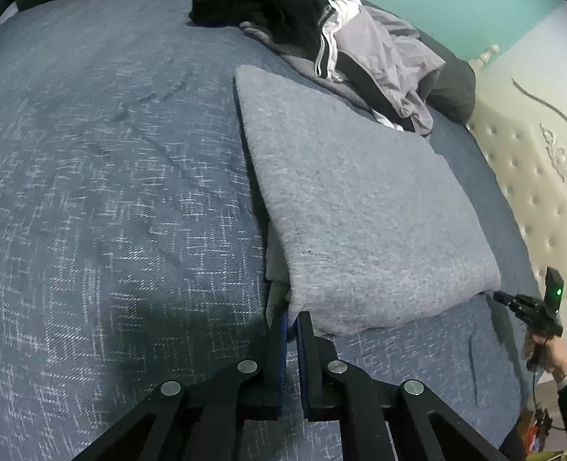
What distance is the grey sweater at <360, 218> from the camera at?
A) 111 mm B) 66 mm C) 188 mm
C) 188 mm
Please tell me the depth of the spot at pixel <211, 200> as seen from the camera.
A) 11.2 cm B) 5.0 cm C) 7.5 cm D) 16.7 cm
D) 16.7 cm
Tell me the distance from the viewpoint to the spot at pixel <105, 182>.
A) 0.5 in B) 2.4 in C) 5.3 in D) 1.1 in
C) 5.3 in
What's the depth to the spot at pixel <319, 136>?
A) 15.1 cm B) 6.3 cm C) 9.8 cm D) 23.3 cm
D) 23.3 cm
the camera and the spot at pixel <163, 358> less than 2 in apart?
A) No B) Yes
A) No
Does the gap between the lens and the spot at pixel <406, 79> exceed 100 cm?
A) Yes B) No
B) No
